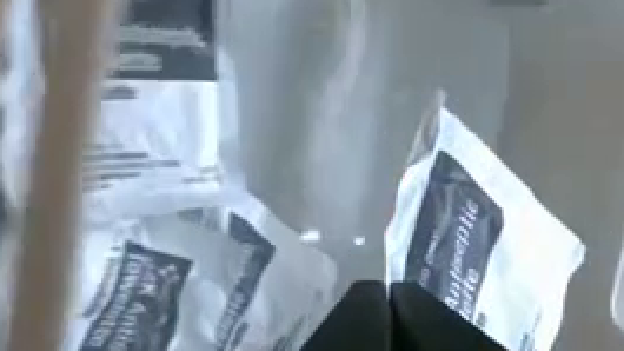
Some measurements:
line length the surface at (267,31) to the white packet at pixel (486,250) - 7.5 centimetres
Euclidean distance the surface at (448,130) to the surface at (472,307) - 3.1 centimetres
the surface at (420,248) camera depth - 12.6 centimetres
